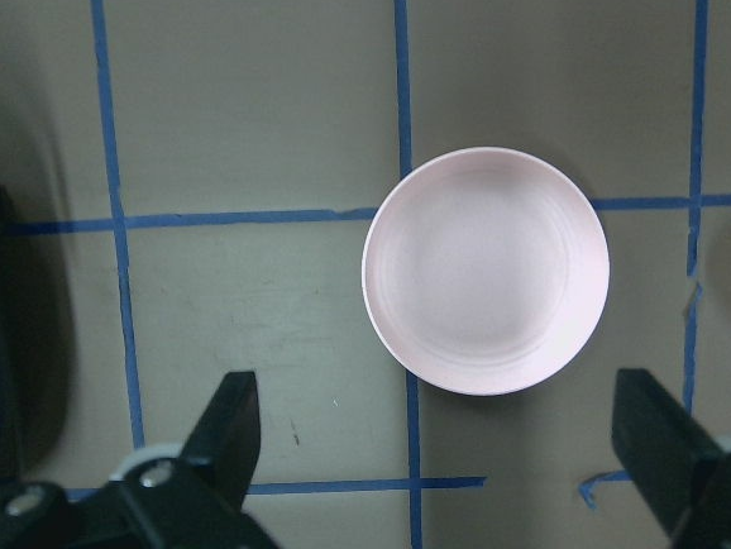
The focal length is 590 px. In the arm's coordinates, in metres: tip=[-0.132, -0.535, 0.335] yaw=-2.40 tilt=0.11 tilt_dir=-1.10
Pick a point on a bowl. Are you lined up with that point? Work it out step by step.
Bowl: pixel (487, 258)
Going straight down, the gripper lands at: (404, 250)
Error right in the picture ≈ 0.069 m
Error up in the picture ≈ -0.008 m
Picture right, in the arm's axes = (cos(yaw), sin(yaw)) = (cos(-2.40), sin(-2.40)) = (-0.737, -0.675)
Picture up, in the arm's axes = (-sin(yaw), cos(yaw)) = (0.675, -0.737)
Move = error right · picture right + error up · picture up = 0.069 · (-0.737, -0.675) + (-0.008) · (0.675, -0.737) = (-0.056, -0.041) m
Goal = tip + move = (-0.132, -0.535) + (-0.056, -0.041) = (-0.188, -0.576) m
Length of the move = √((-0.056)² + (-0.041)²) = 0.069 m
Lined up (within 0.02 m)? 0.069 ≥ 0.02, so no
